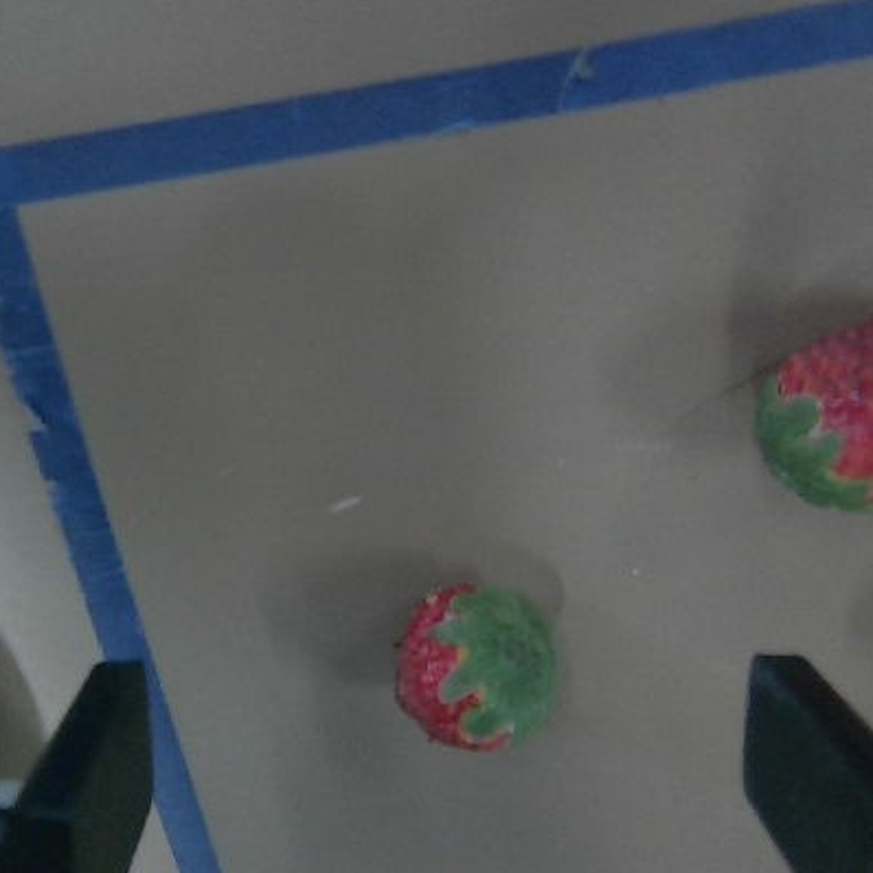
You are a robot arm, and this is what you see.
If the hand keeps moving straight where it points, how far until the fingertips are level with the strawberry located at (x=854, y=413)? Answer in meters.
0.021

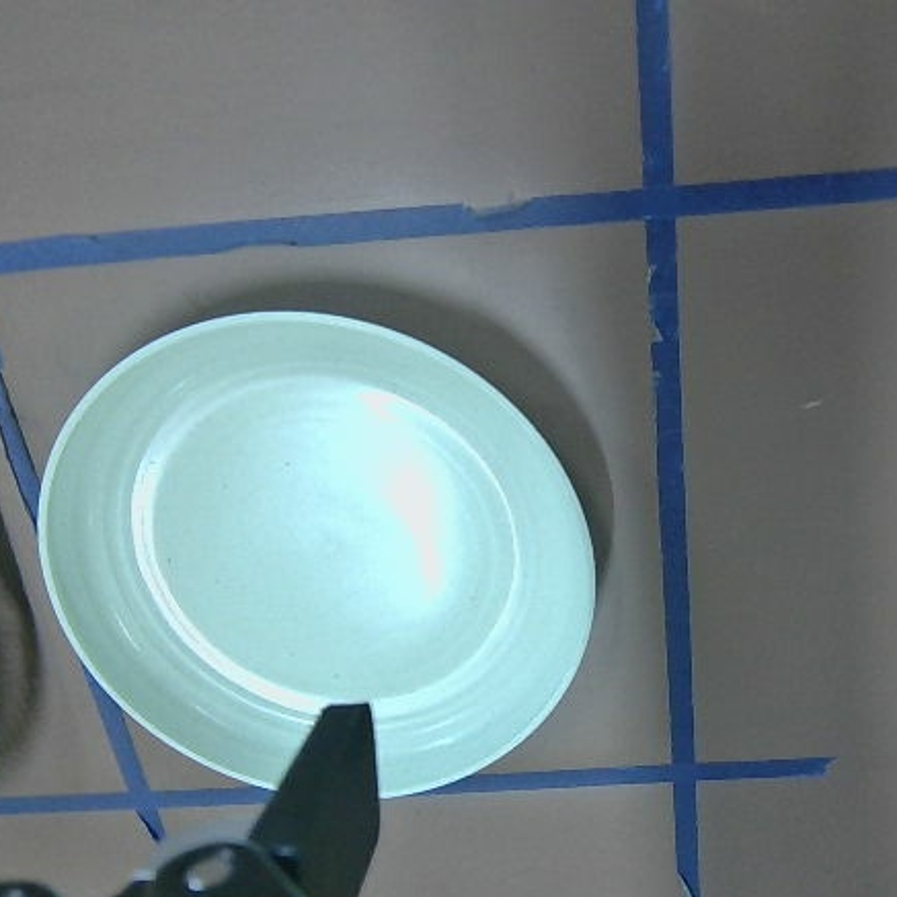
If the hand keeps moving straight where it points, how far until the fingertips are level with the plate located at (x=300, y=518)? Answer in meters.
0.192

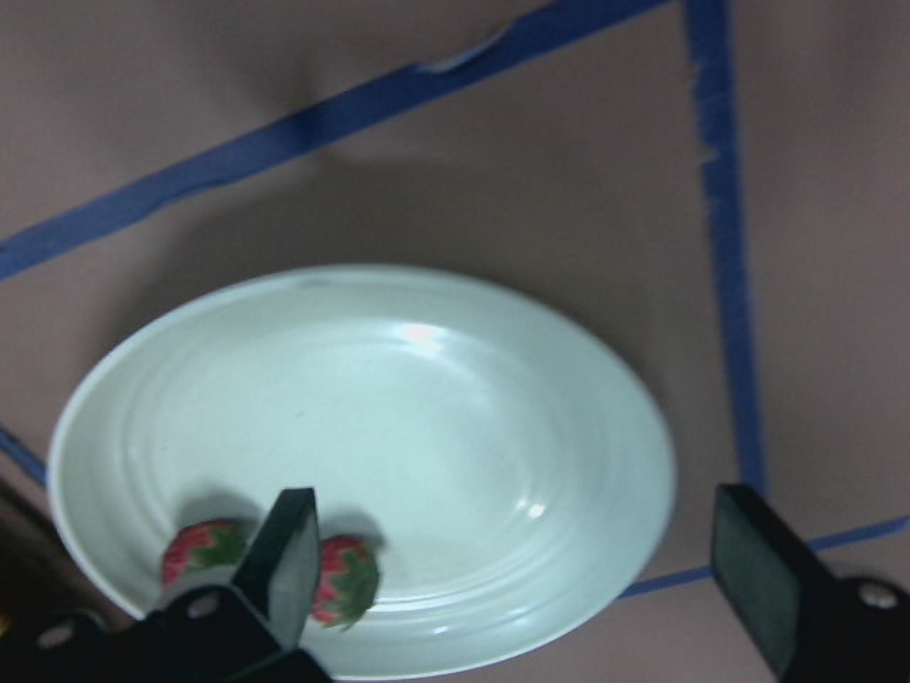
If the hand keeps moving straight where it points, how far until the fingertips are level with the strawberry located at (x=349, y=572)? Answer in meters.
0.065

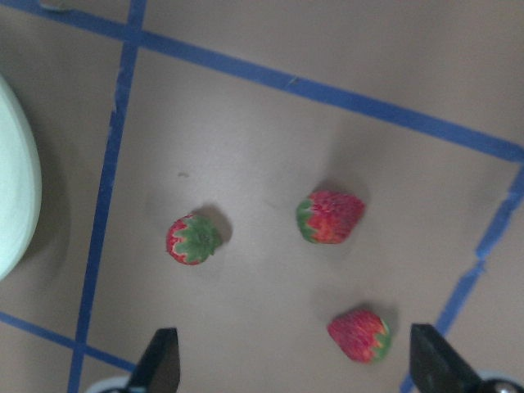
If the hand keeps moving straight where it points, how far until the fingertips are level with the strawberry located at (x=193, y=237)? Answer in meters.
0.068

